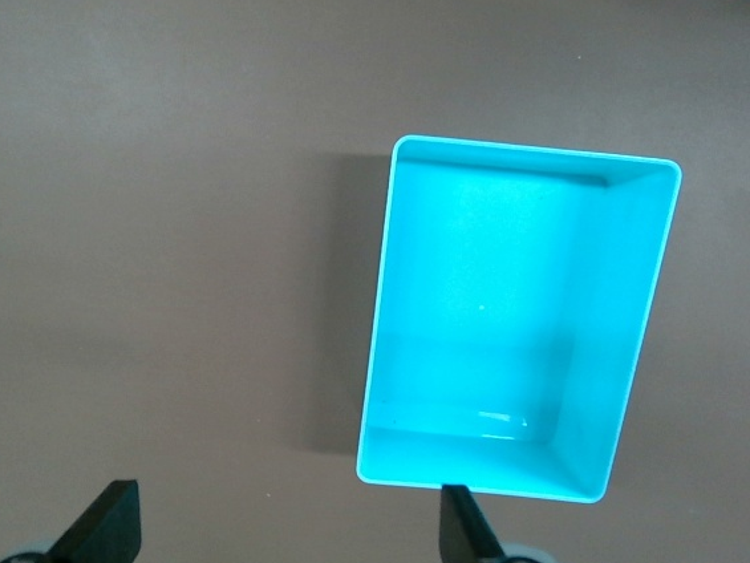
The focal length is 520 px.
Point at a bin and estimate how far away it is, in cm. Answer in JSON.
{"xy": [518, 320], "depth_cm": 56.2}
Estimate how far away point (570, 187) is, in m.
0.53
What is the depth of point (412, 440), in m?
0.57
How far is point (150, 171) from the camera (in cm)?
53.8
